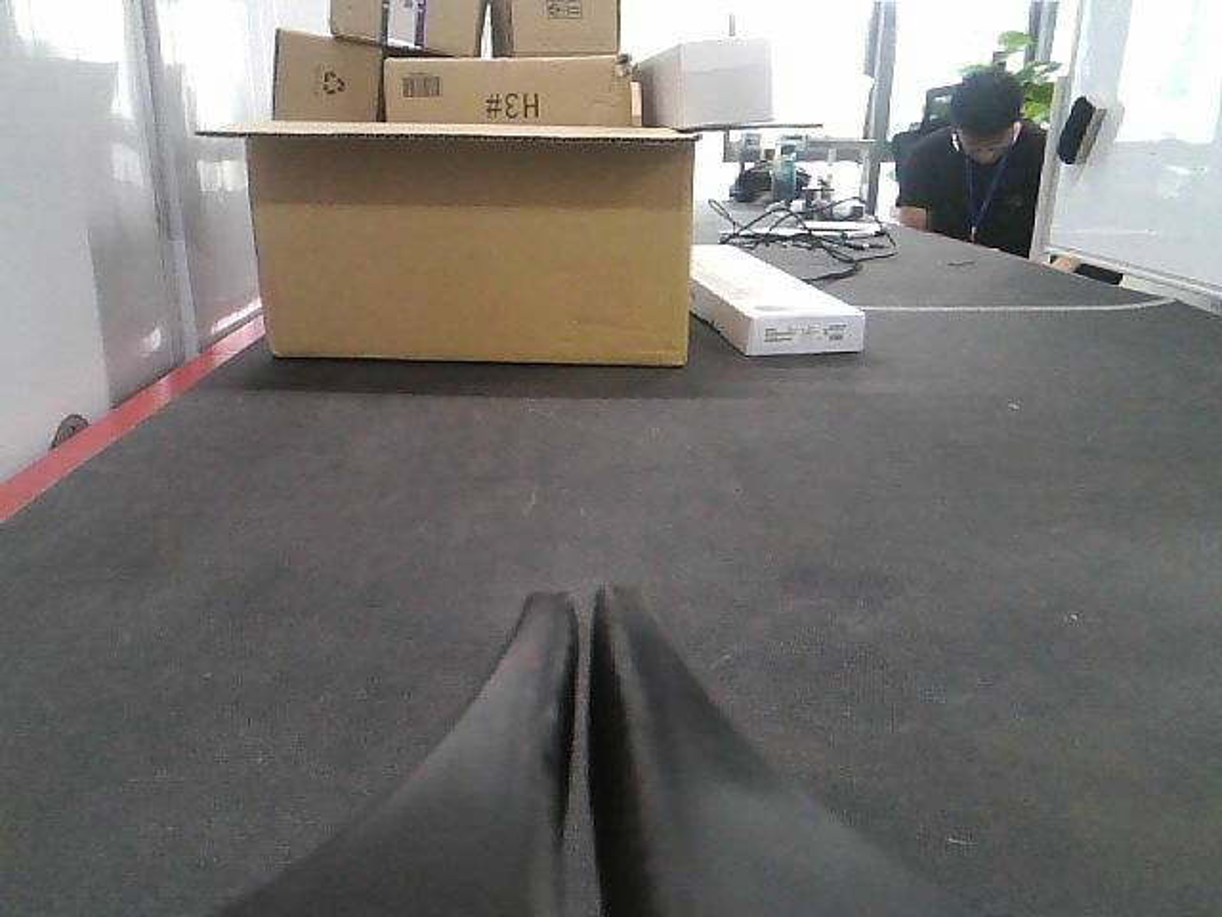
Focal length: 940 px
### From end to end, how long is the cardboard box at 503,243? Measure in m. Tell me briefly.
Taking its longest dimension, the cardboard box at 503,243 measures about 0.436m.

